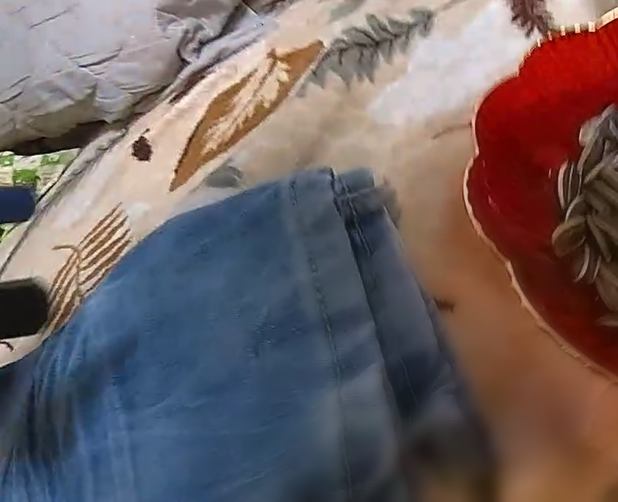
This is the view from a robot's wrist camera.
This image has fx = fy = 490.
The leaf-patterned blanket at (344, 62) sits 317mm from the camera.
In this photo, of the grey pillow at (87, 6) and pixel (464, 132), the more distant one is the grey pillow at (87, 6).
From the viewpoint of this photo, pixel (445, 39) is 316mm away.
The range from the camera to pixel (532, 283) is 120mm.
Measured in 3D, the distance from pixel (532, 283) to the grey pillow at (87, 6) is 544mm.
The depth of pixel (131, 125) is 514mm.
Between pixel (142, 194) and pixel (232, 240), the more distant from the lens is pixel (142, 194).
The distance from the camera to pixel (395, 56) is 330mm.
